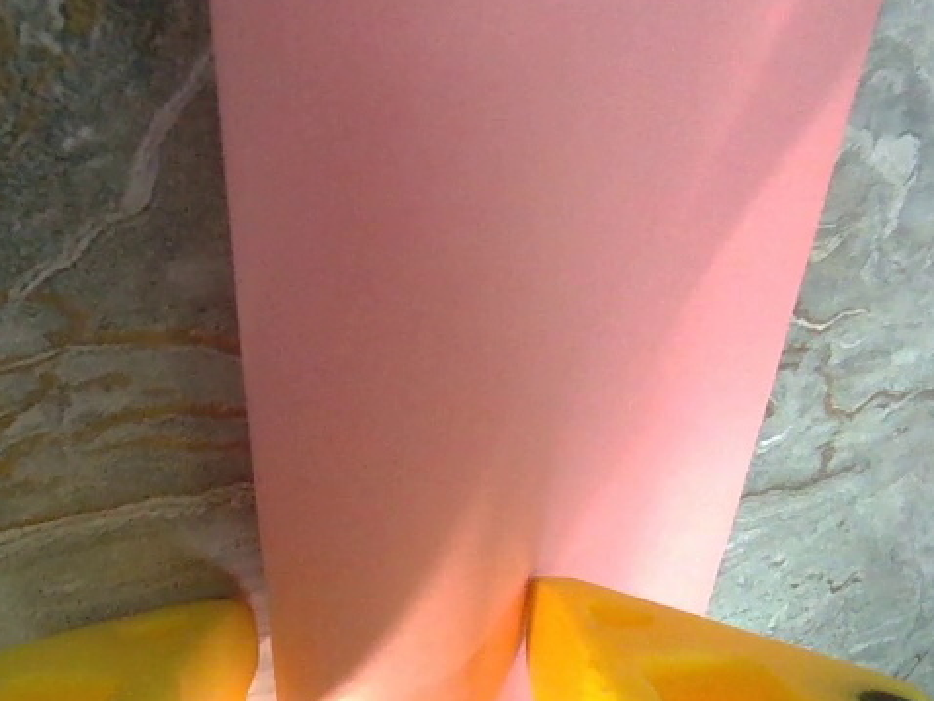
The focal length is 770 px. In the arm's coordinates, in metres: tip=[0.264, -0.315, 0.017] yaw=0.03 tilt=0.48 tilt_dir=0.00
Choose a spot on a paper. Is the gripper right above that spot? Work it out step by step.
Paper: pixel (548, 215)
Going straight down, the gripper lands at: (372, 621)
Error right in the picture ≈ 0.020 m
Error up in the picture ≈ 0.048 m
Picture right, in the arm's axes = (cos(yaw), sin(yaw)) = (cos(0.03), sin(0.03)) = (1.000, 0.030)
Picture up, in the arm's axes = (-sin(yaw), cos(yaw)) = (-0.030, 1.000)
Move = error right × picture right + error up × picture up = 0.020 × (1.000, 0.030) + 0.048 × (-0.030, 1.000) = (0.019, 0.049) m
Goal = tip + move = (0.264, -0.315) + (0.019, 0.049) = (0.283, -0.266) m
Length of the move = √(0.019² + 0.049²) = 0.053 m
Lined up (within 0.02 m)? 0.053 ≥ 0.02, so no
